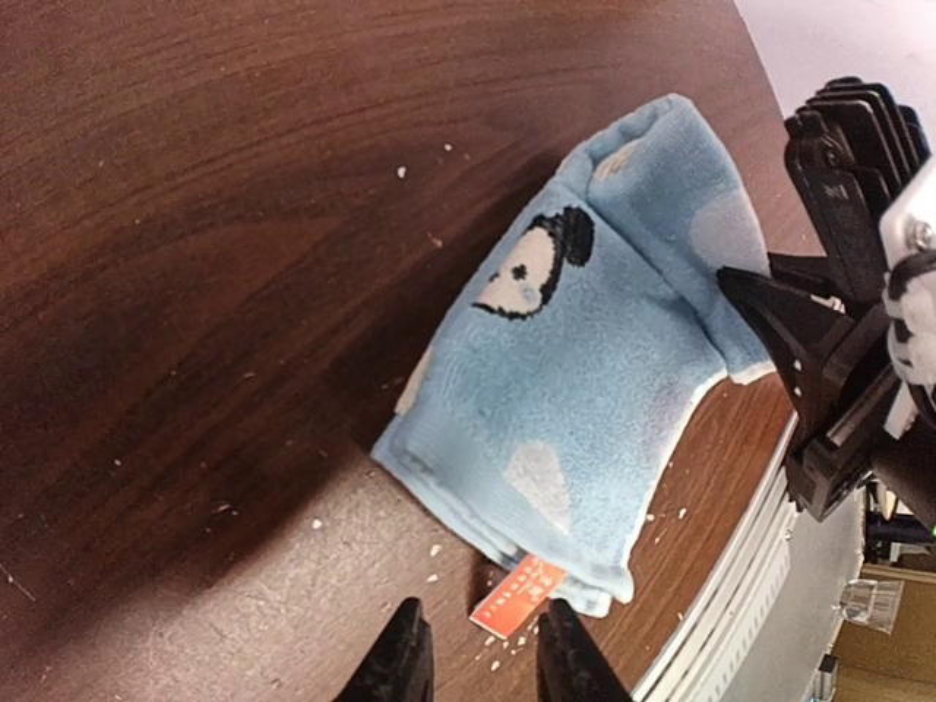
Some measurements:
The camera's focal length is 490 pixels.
Prompt: Give the distance from the end effector fingertips to the blue towel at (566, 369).
Response: The Euclidean distance from the gripper fingertips to the blue towel is 95 mm.

Prompt: Is the gripper going to be short of the orange tag even after moving 83 mm in the direction it points?
Response: nope

Prompt: From the jaws, how far left or right is the orange tag?
Response: I need to move sideways to line up with the orange tag, and the move is 6 mm right.

